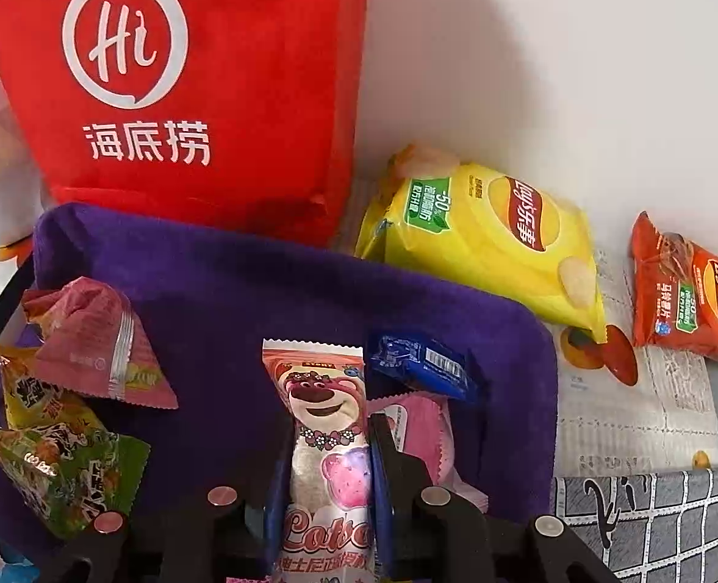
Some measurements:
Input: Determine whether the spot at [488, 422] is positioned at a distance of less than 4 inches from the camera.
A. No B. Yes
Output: A
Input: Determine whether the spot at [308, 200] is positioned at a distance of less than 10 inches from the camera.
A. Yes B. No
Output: A
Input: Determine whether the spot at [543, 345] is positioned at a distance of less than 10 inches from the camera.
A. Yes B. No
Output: A
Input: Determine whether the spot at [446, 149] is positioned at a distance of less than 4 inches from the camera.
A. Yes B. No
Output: B
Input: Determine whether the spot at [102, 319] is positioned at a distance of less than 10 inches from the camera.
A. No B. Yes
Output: B
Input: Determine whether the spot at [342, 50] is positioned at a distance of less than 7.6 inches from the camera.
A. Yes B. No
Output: A
